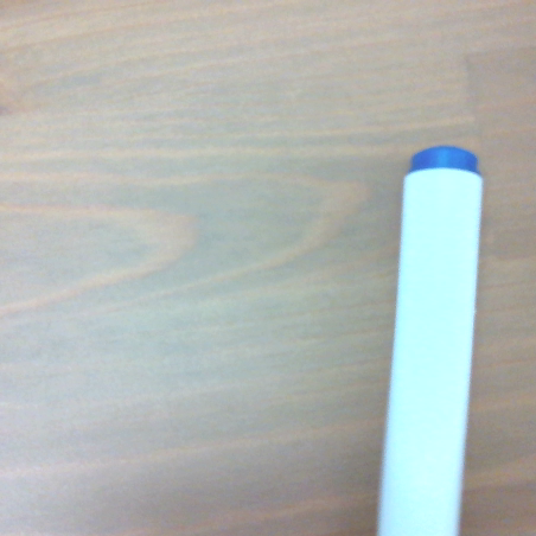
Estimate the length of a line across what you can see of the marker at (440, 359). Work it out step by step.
Physical size ≈ 1.6 cm
Edge pixels: (392, 356), (470, 362)
Size in pixels = √((470 − 392)² + (362 − 356)²) = 78 px
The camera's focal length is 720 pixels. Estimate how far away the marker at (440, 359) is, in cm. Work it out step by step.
Depth = focal length × physical size ÷ size in pixels = 720 × 1.6 ÷ 78 = 14.8 cm
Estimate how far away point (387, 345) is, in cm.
16.2
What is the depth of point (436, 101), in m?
0.169
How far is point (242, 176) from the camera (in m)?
0.166
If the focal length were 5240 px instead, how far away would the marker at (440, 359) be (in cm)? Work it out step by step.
Depth = focal length × physical size ÷ size in pixels = 5240 × 1.6 ÷ 78 = 107.5 cm
